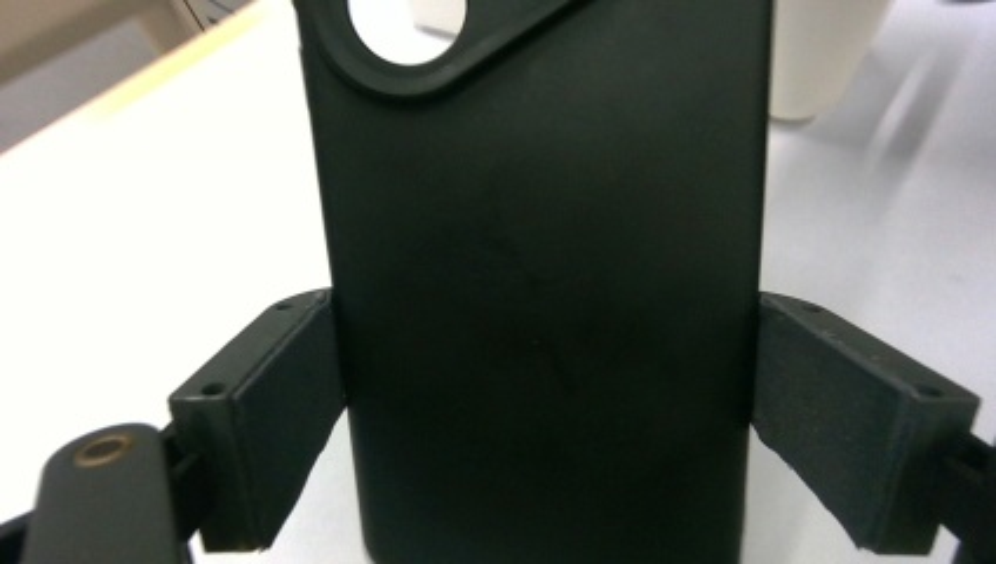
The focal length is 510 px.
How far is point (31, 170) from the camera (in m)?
0.35
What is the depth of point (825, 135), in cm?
23.3
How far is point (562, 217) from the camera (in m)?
0.08
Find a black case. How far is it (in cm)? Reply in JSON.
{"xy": [541, 163], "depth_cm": 8.1}
